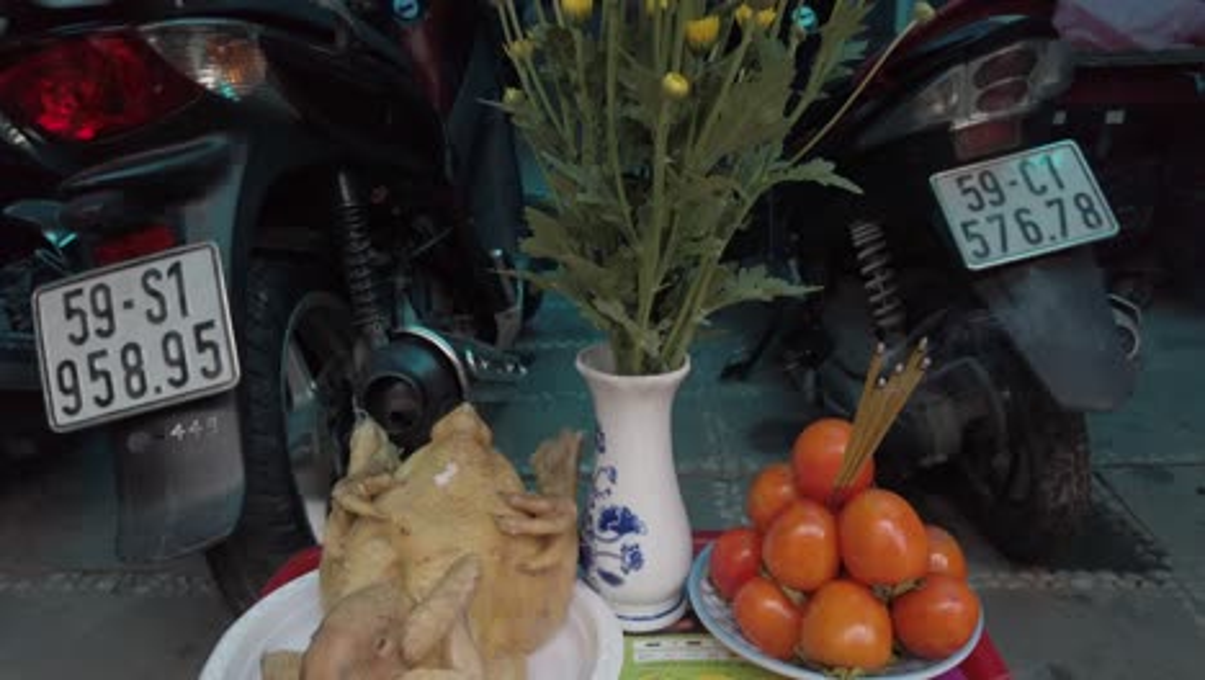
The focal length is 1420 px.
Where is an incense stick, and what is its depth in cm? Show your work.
Position in the image: (879, 408)
Endpoints: (835, 495), (923, 338)
Size in pixels = √((923 − 835)² + (495 − 338)²) = 180 px
Actual size ≈ 13.9 cm
Depth = focal length × actual size / size in pixels = 1420 × 13.9 / 180 = 109.7 cm
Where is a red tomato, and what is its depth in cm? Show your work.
Position in the image: (845, 627)
Endpoints: (804, 609), (889, 650)
Size in pixels = √((889 − 804)² + (650 − 609)²) = 94 px
Actual size ≈ 7.1 cm
Depth = focal length × actual size / size in pixels = 1420 × 7.1 / 94 = 107.3 cm
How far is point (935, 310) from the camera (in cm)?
178.9
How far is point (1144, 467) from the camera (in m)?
2.166
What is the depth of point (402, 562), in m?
1.049
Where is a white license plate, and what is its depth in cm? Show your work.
Position in the image: (135, 338)
Endpoints: (42, 377), (225, 300)
Size in pixels = √((225 − 42)² + (377 − 300)²) = 199 px
Actual size ≈ 19.7 cm
Depth = focal length × actual size / size in pixels = 1420 × 19.7 / 199 = 140.6 cm
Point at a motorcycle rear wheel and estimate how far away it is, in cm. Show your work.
Position in the image: (287, 418)
Endpoints: (248, 606), (310, 266)
Size in pixels = √((310 − 248)² + (606 − 266)²) = 346 px
Actual size ≈ 39.0 cm
Depth = focal length × actual size / size in pixels = 1420 × 39.0 / 346 = 160.1 cm
